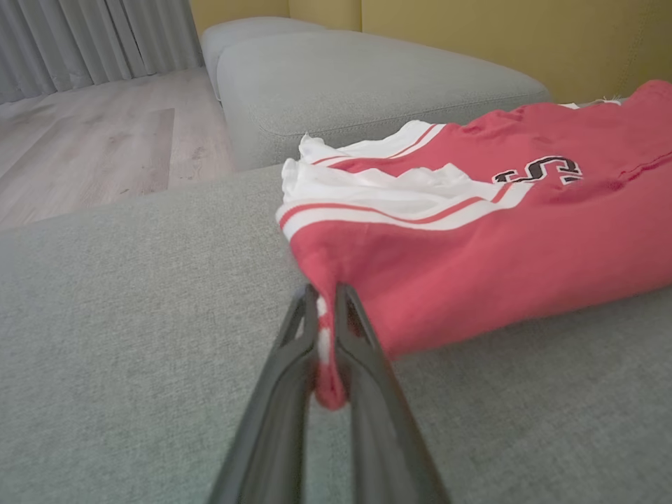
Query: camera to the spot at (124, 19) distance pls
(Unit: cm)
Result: 268.8
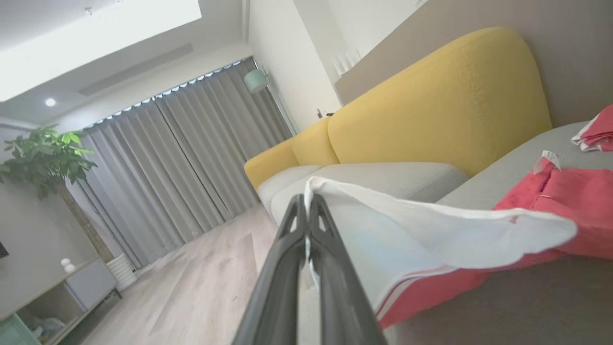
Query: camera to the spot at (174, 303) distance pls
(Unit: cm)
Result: 159.7
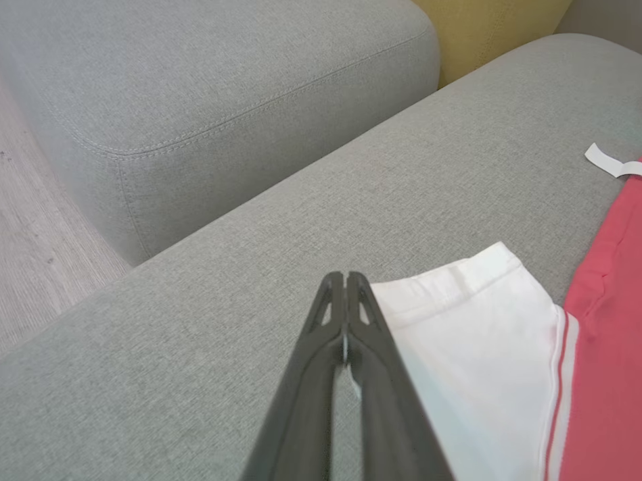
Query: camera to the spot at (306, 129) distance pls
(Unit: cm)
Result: 42.0
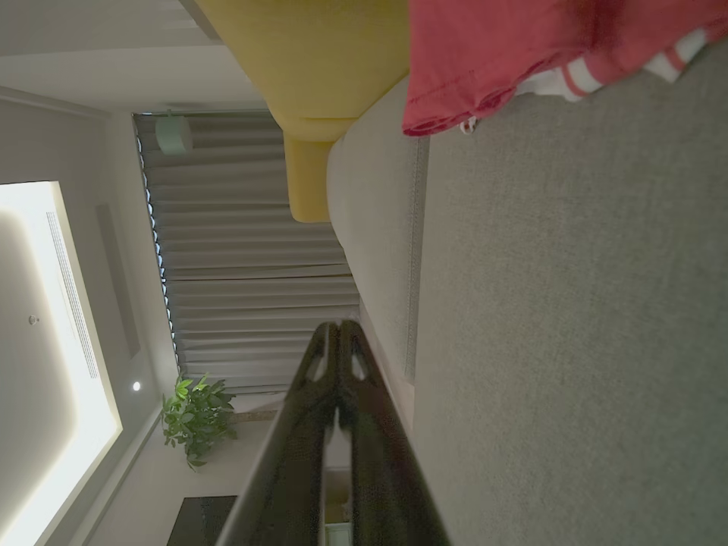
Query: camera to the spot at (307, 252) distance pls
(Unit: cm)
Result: 378.2
